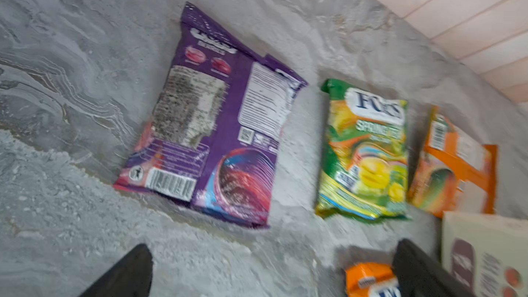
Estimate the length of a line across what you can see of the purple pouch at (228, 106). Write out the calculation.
Actual size ≈ 13.9 cm
Edge pixels: (190, 207), (251, 50)
Size in the image = √((251 − 190)² + (207 − 50)²) = 168 px
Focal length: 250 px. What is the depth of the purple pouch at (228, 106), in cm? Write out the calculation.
Distance = focal length × actual size ÷ size in the image = 250 × 13.9 ÷ 168 = 20.7 cm
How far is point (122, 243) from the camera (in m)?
0.19
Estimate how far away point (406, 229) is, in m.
0.32
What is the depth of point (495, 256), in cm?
26.2
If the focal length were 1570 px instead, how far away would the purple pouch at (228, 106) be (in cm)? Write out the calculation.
Distance = focal length × actual size ÷ size in the image = 1570 × 13.9 ÷ 168 = 129.9 cm
